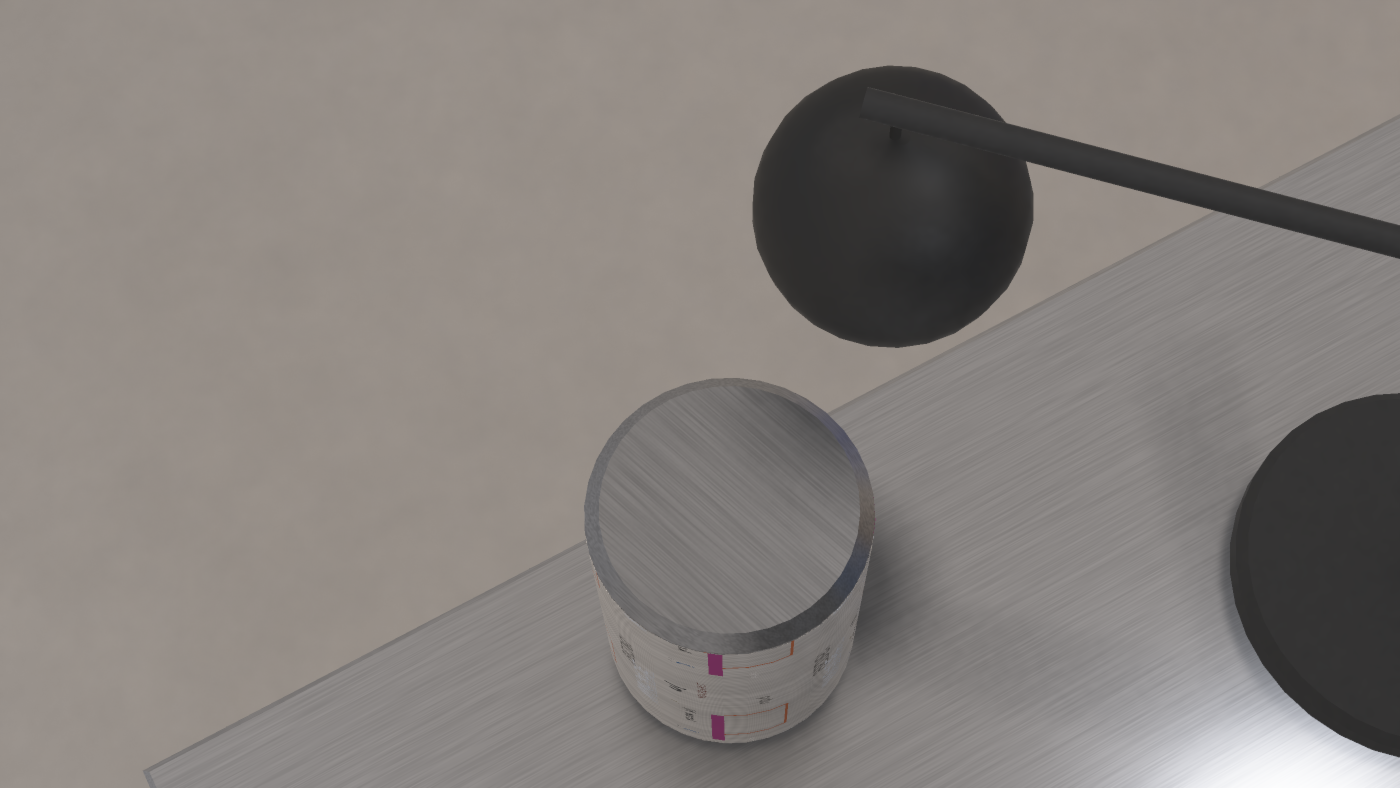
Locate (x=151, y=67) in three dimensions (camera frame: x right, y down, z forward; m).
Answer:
(-0.418, -0.249, 1.526)

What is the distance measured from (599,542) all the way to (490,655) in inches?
4.58

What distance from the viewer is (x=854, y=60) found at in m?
1.52

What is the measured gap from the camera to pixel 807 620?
495mm

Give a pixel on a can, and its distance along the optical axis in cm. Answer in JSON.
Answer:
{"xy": [730, 556], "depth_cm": 50.0}

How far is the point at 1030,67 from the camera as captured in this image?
59.53 inches

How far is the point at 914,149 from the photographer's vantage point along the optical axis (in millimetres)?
450

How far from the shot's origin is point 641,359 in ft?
4.68

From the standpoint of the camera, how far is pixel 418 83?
1.52m

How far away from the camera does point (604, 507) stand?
50.5cm

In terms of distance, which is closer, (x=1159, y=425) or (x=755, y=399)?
(x=755, y=399)

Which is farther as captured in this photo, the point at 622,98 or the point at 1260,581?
the point at 622,98

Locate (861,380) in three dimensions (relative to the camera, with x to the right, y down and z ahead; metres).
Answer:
(0.114, -0.010, 1.418)

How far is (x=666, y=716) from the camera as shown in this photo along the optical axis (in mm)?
579

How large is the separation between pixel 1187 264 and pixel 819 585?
0.719ft

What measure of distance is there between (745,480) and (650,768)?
0.12 metres

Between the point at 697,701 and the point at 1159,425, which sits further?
the point at 1159,425

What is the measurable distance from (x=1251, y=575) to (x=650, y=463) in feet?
0.65
